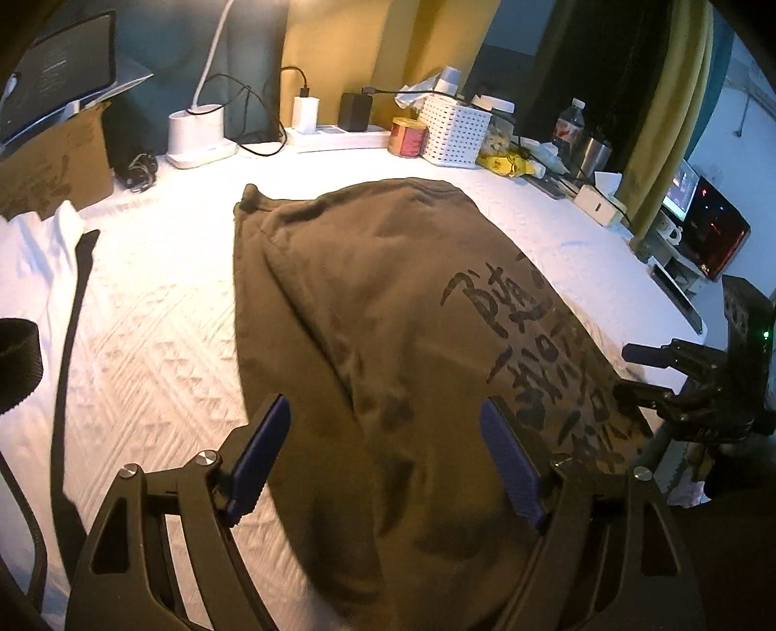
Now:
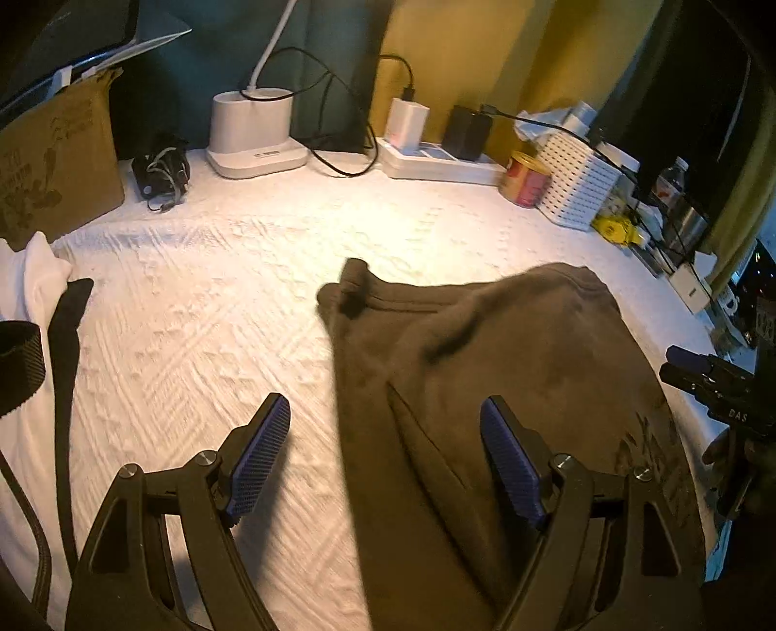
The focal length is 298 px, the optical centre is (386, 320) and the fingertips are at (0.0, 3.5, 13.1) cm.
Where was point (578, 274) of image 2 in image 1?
[430, 183]
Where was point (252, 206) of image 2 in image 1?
[200, 185]
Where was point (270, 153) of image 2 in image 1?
[211, 149]
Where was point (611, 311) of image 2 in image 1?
[464, 205]
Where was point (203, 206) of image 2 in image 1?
[167, 187]
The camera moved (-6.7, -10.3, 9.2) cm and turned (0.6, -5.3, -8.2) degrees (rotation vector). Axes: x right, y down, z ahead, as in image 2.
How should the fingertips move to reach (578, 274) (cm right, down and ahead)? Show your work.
Match in image 1: (430, 183)
Lens distortion: too large to triangulate
Depth by eye ≈ 21.3 cm
Right of the camera ≈ 16.4 cm
Down from the camera ≈ -3.9 cm
From the fingertips = (right, down, depth) - fingertips = (16.4, -3.9, 21.3) - (0.0, 3.5, 13.1) = (16.4, -7.4, 8.2) cm
Between the fingers? no
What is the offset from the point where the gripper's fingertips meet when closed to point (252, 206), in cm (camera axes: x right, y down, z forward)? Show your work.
Match in image 1: (200, 185)
Lens distortion: too large to triangulate
Depth by eye ≈ 20.9 cm
Right of the camera ≈ -10.7 cm
Down from the camera ≈ -9.1 cm
From the fingertips = (right, down, depth) - fingertips = (-10.7, -9.1, 20.9) - (0.0, 3.5, 13.1) = (-10.7, -12.6, 7.8) cm
Between the fingers? no
